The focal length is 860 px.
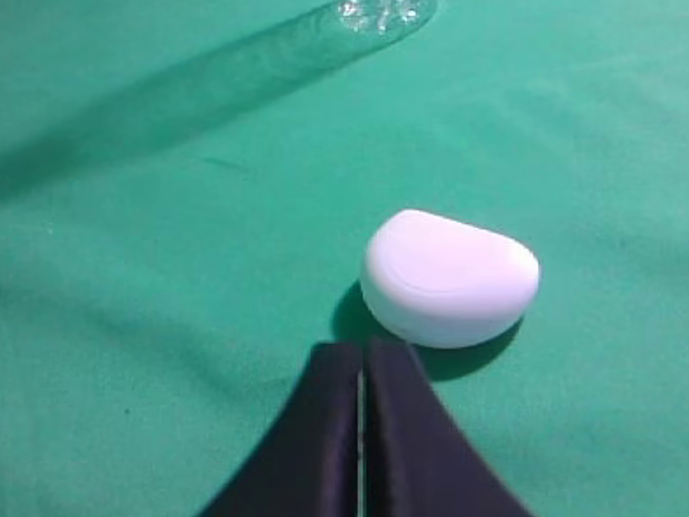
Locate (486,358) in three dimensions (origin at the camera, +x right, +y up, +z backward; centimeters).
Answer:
(4.7, -3.2, -28.7)

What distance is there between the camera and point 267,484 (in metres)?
0.083

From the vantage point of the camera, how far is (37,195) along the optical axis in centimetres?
38.9

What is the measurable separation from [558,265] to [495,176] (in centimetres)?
5.0

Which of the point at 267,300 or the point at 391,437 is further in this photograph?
the point at 267,300

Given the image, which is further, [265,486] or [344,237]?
[344,237]

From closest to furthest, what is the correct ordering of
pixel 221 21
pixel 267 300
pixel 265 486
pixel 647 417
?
pixel 265 486 < pixel 647 417 < pixel 267 300 < pixel 221 21

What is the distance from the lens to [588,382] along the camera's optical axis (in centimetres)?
27.5

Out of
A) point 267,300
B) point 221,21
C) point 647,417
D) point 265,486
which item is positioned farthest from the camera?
point 221,21

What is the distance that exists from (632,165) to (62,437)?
228mm

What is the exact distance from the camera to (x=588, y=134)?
0.341m

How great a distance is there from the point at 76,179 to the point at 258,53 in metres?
0.109

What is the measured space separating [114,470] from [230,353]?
0.053 metres

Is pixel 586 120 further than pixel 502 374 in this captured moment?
Yes

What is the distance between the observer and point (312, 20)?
17.14 inches

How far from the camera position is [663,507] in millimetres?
248

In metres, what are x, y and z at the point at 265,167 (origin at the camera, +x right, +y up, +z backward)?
(-0.034, 0.039, -0.370)

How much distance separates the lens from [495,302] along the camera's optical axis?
10.62 inches

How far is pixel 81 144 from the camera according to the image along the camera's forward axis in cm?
40.7

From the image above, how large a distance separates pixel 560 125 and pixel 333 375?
26.6cm

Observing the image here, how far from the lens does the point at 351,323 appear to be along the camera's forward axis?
30.7cm

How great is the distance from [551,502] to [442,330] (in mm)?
58

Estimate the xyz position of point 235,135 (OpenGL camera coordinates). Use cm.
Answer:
(-4.9, 5.6, -38.8)
